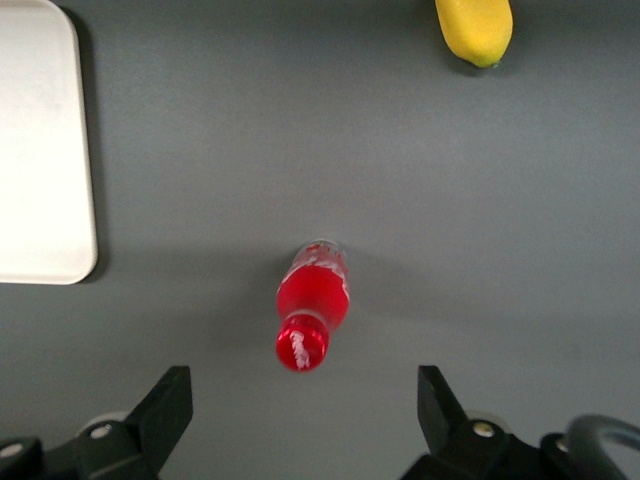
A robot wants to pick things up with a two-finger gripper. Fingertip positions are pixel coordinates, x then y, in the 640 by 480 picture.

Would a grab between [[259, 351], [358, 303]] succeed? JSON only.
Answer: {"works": true}

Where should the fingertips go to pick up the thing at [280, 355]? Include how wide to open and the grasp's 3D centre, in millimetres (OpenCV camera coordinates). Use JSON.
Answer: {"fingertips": [[261, 322], [349, 311]], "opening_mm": 48, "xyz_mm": [-11, 41, 208]}

